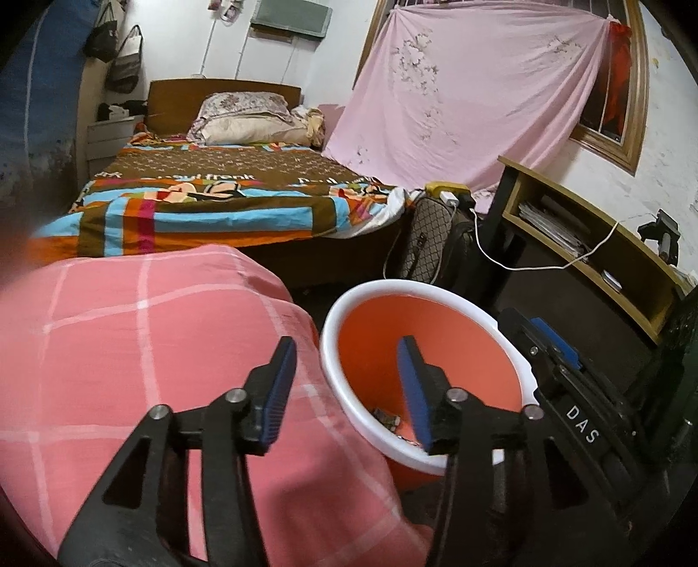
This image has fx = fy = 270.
Question: Can you see a striped blanket? Reply YES or NO.
Answer: YES

Question: Find the pink checked cloth. Give the pixel, then the depth in m. If it isn't there, say n/a.
Answer: column 131, row 348, 0.135m

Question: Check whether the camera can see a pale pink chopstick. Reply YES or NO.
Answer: NO

